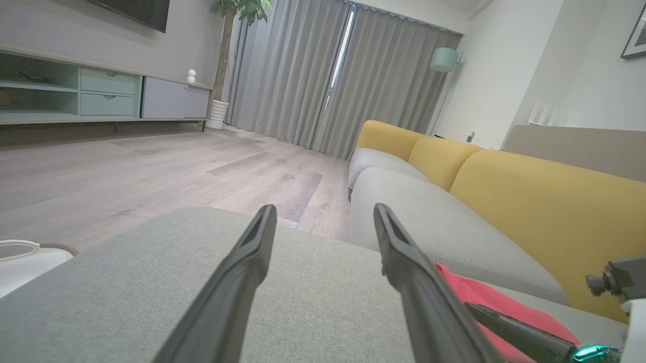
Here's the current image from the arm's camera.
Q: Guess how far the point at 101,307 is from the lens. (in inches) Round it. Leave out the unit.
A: 9
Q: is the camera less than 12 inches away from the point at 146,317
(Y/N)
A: Y
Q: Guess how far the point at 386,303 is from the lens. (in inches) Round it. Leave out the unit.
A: 13
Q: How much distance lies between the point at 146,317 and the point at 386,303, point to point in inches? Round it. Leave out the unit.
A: 10
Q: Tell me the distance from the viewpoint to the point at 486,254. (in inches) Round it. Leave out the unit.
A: 26
